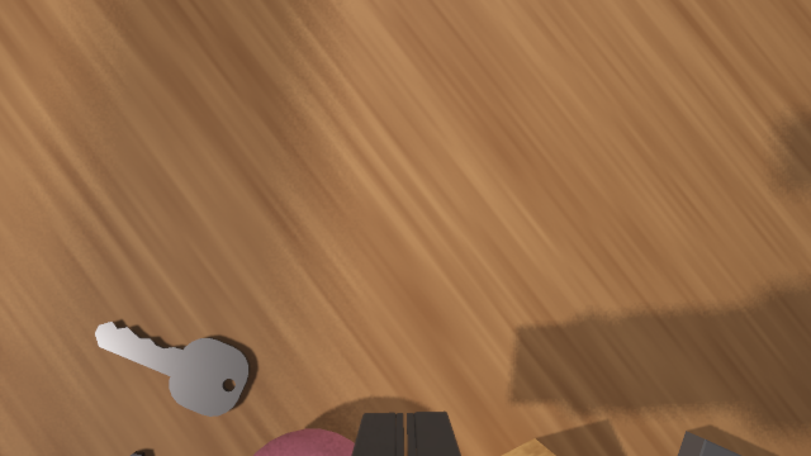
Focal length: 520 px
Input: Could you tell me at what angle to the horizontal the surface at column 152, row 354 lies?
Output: 1°.
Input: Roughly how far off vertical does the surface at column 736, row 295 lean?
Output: 90°.
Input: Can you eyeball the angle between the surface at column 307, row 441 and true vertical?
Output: 16°.
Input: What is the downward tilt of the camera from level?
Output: 81°.
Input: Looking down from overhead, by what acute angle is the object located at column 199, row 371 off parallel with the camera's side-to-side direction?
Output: 23°.
